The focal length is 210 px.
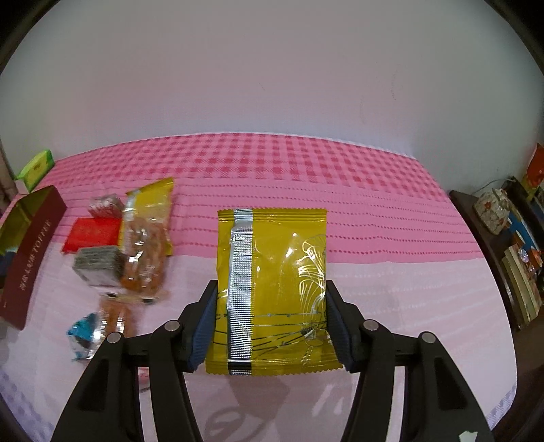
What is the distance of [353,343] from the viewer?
0.216 ft

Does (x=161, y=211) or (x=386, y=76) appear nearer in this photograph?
(x=161, y=211)

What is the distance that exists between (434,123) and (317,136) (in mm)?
309

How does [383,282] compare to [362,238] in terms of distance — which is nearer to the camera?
[383,282]

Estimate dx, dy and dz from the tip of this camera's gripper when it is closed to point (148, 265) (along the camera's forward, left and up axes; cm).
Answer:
(3.3, 11.0, 0.5)

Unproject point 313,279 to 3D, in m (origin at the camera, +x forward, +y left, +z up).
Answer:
(0.104, -0.022, -0.026)

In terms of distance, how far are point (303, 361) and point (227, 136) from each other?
0.39m

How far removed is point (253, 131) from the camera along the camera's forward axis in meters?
0.39

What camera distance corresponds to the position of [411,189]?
304mm

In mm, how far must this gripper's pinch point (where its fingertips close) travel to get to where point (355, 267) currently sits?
108

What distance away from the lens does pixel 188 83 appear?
0.30 meters

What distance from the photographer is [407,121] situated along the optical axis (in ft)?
1.15

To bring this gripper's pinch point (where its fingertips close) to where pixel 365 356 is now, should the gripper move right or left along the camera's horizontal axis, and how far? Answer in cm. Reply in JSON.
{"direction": "right", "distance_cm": 3.3}

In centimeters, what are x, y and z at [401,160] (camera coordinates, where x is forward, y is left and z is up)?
(37.9, -28.8, 15.4)

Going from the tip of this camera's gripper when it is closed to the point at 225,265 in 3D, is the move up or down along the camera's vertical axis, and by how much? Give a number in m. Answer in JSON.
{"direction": "up", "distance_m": 0.018}

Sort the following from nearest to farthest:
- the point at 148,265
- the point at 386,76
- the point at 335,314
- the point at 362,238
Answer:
the point at 335,314 → the point at 148,265 → the point at 362,238 → the point at 386,76

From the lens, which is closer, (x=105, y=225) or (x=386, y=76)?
(x=105, y=225)

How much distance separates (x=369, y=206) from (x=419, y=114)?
31.7 centimetres

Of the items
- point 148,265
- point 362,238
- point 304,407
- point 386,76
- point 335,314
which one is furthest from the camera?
point 386,76

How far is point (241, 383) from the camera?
4.86 inches

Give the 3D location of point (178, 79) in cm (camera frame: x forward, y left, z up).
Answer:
(29.6, 17.6, 28.8)

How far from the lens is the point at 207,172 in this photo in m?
0.29

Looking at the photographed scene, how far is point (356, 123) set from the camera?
0.37 metres

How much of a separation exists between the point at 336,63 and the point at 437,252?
0.36m

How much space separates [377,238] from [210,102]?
1.221ft

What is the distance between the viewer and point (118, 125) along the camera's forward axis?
34.2 cm

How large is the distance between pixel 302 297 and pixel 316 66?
1.275 feet
